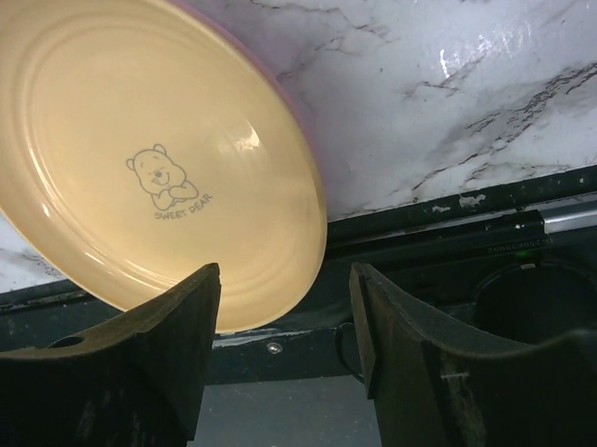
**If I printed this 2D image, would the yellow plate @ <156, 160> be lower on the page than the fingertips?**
No.

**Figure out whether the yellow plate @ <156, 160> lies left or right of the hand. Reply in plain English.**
Relative to the gripper, the yellow plate @ <156, 160> is on the left.

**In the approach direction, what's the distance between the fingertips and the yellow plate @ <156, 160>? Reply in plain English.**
To be level with the yellow plate @ <156, 160>, the gripper must still advance 7.4 centimetres.

